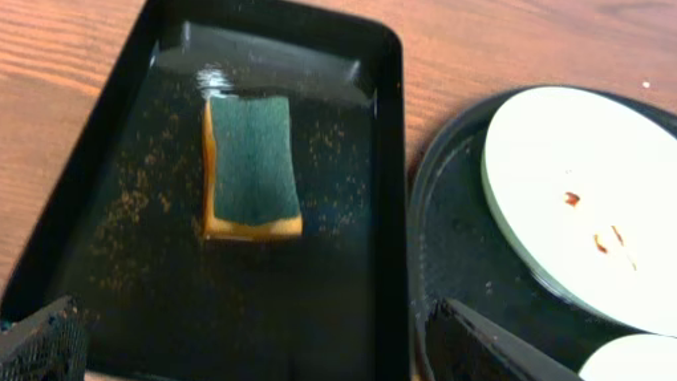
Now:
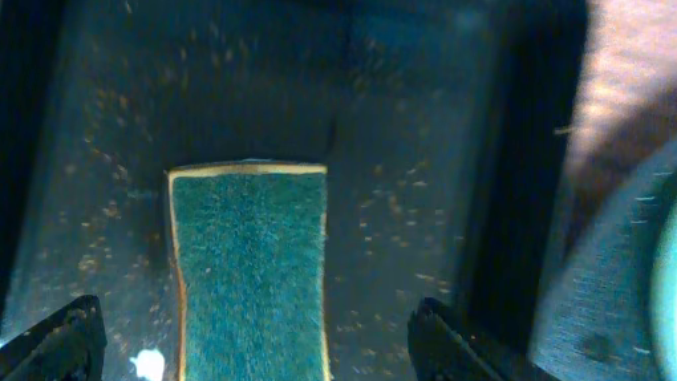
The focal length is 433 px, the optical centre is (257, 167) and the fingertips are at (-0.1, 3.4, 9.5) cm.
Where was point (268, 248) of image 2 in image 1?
[260, 128]
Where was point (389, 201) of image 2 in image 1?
[325, 139]
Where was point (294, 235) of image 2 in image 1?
[273, 121]
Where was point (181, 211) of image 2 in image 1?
[214, 107]
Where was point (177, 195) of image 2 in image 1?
[212, 102]
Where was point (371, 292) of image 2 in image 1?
[320, 183]
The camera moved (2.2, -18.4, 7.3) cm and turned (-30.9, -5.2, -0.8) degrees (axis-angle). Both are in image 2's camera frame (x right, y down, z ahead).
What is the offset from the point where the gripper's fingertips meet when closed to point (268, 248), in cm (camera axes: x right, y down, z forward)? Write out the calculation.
In image 1: (260, 128)
Lens distortion: small
Corrected for the turn = (260, 128) rotated by (30.9, 5.2, 0.8) degrees = (308, -149)
Shift in y = -149 - 248 = -397 px
Pixels from centre = -149 - 167 = -316 px
Depth = (focal length * move down - pixels from centre * move ahead) / shift = (433 * (-18.4) - (-316) * 7.3) / (-397) = (-7967.2 - (-2306.8)) / (-397) = -5660.4 / (-397) = 14.3 cm
Right of the camera = (x - centre x) * depth / focal length = (268 - 257) * 14.3 / 433 = 0.4 cm
Down from the camera = (y - centre y) * depth / focal length = (248 - 167) * 14.3 / 433 = 2.7 cm
From the fingertips = (right, down, depth) - fingertips = (0.4, 2.7, 14.3) - (-0.1, 3.4, 9.5) = (0.5, -0.7, 4.8) cm
Between the fingers? no
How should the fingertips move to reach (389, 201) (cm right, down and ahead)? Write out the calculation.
In image 1: (325, 139)
Lens distortion: small
Corrected for the turn = (325, 139) rotated by (30.9, 5.2, 0.8) degrees = (389, -134)
Shift in y = -134 - 201 = -335 px
Pixels from centre = -134 - 167 = -301 px
Depth = (focal length * move down - pixels from centre * move ahead) / shift = (433 * (-18.4) - (-301) * 7.3) / (-335) = (-7967.2 - (-2197.3)) / (-335) = -5769.9 / (-335) = 17.2 cm
Right of the camera = (x - centre x) * depth / focal length = (389 - 257) * 17.2 / 433 = 5.2 cm
Down from the camera = (y - centre y) * depth / focal length = (201 - 167) * 17.2 / 433 = 1.4 cm
From the fingertips = (right, down, depth) - fingertips = (5.2, 1.4, 17.2) - (-0.1, 3.4, 9.5) = (5.3, -2.0, 7.7) cm
Between the fingers? no
